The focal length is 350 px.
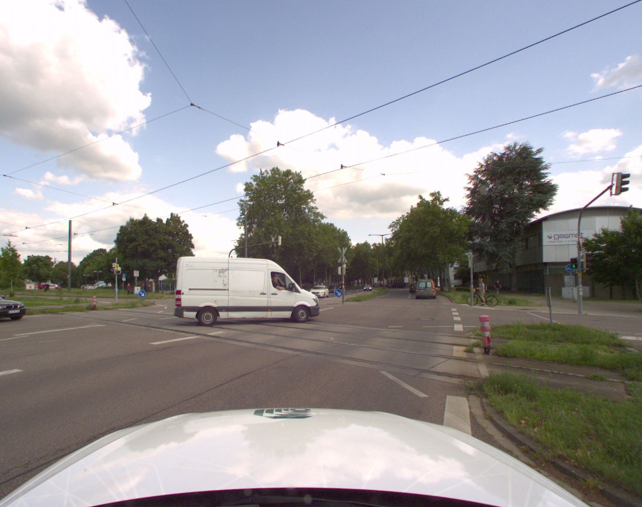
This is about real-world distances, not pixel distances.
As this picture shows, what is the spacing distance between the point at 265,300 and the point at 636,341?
1057 centimetres

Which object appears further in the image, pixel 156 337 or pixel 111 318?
pixel 111 318

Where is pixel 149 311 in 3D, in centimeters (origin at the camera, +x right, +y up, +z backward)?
(-979, -325, -1844)

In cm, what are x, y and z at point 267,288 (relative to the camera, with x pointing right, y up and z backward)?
(-217, -136, -1324)

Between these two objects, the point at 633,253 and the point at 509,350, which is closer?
the point at 509,350

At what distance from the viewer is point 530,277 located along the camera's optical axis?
4939cm

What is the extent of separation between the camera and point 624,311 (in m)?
21.5

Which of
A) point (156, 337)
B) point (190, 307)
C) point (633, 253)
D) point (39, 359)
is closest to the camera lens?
point (39, 359)

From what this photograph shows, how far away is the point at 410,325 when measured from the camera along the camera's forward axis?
12.8m

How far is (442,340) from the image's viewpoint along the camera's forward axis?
31.6 ft

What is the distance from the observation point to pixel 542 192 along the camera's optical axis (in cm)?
4523

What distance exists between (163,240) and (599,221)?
53.9 m

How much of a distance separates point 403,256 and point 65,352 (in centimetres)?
6306

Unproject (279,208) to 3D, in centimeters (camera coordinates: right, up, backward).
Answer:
(-614, 604, -4793)

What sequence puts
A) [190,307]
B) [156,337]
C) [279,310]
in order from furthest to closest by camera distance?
[279,310], [190,307], [156,337]

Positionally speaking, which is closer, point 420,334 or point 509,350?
point 509,350

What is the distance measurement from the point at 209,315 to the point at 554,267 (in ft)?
145

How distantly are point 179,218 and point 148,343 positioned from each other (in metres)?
52.7

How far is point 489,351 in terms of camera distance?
7.94 meters

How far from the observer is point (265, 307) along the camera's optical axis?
13.1 meters

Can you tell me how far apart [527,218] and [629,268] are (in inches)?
516

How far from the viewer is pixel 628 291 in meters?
33.4

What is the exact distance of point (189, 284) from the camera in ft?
39.8
